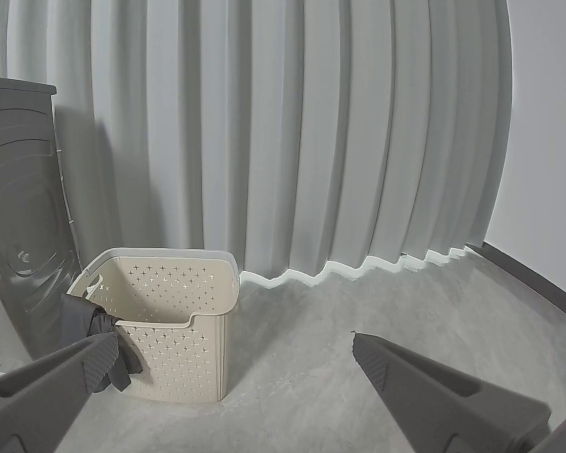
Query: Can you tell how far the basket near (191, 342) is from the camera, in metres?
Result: 0.485m
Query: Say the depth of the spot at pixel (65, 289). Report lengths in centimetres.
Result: 63.2cm
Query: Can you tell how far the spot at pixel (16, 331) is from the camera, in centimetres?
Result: 38.9cm
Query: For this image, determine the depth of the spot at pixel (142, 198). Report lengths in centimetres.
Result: 89.4cm
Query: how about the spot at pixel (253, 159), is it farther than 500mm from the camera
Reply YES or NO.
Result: YES
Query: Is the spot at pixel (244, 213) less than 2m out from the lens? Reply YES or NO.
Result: YES
